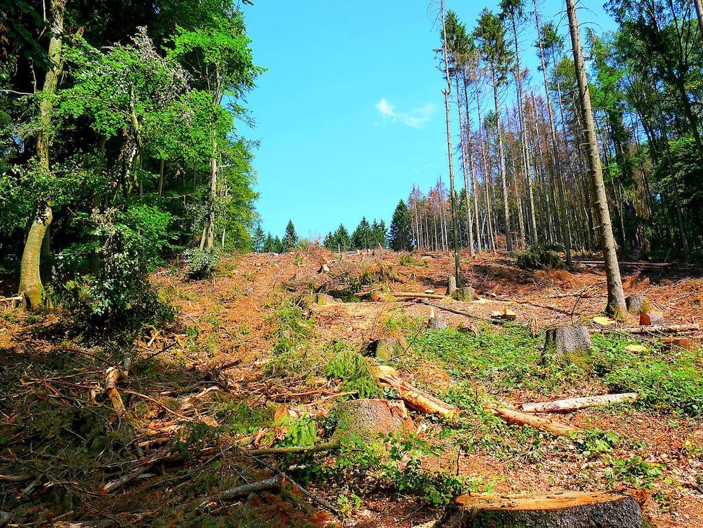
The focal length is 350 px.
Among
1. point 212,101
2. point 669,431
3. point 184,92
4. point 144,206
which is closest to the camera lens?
point 669,431

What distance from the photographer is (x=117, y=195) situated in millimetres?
8338

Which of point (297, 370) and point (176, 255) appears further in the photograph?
point (176, 255)

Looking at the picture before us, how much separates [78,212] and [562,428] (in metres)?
10.0

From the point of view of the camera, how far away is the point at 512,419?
4362 millimetres

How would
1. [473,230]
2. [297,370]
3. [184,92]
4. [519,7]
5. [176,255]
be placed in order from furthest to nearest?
[473,230]
[519,7]
[176,255]
[184,92]
[297,370]

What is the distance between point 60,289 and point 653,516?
12482 mm

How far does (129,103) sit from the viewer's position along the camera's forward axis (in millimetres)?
8345

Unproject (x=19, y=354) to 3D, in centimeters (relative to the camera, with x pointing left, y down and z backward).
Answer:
(617, 168, -672)

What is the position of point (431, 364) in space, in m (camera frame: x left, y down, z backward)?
(-1.45, 1.82, -6.29)

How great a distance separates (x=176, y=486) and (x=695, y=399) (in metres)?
5.91

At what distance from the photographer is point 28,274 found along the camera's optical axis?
31.9ft

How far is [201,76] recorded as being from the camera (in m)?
15.1

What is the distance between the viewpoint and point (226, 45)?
43.6 ft

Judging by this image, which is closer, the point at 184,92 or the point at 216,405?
the point at 216,405

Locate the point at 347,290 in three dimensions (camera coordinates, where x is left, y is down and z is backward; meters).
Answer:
(0.15, 1.08, -14.15)

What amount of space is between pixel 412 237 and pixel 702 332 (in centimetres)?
5820

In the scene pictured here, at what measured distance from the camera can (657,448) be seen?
359 cm

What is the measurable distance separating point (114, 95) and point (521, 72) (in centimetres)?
2521

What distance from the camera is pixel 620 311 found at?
7849 millimetres

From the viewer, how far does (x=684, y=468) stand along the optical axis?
3252 millimetres

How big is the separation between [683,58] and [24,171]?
2746 cm

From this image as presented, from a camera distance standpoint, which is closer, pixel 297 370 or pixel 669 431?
pixel 669 431
